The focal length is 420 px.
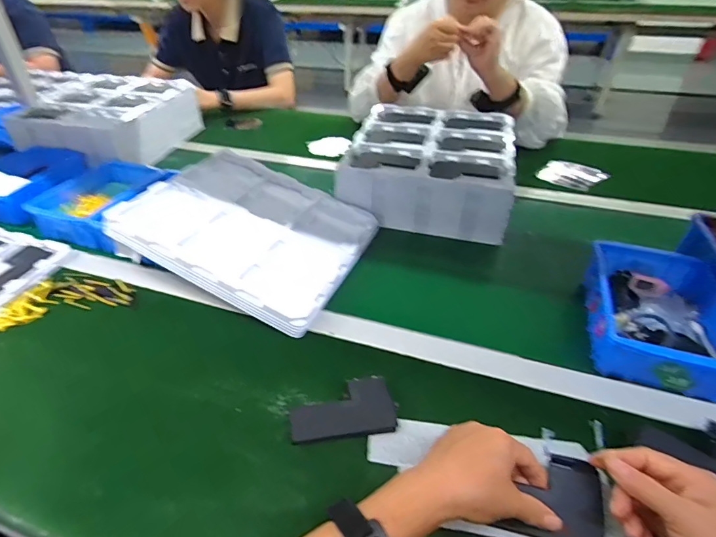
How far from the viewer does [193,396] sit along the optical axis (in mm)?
449

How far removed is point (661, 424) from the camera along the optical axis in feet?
1.56

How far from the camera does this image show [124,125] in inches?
32.49

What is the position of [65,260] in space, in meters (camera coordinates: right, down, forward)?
(-0.461, -0.012, 0.622)

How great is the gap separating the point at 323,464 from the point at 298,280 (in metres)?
0.25

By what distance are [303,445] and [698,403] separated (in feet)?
1.43

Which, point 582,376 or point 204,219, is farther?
point 204,219

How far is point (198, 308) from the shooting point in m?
0.55

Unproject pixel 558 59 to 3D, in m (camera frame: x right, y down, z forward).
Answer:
(0.518, -0.546, 1.150)

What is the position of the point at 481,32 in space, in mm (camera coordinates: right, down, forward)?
(258, -503, 922)

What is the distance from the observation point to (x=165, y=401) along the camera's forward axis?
0.44 m

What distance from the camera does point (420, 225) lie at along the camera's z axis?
753 mm

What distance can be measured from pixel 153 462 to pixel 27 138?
0.83 metres

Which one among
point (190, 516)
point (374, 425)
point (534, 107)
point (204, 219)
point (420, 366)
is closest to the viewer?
point (190, 516)

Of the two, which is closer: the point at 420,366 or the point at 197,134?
the point at 420,366

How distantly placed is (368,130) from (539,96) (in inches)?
18.87

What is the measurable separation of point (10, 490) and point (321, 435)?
0.948ft

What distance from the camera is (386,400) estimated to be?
0.46 metres

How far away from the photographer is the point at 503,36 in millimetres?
1149

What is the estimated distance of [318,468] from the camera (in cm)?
39.7

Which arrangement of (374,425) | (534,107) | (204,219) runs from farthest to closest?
1. (534,107)
2. (204,219)
3. (374,425)

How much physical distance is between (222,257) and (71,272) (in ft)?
0.83
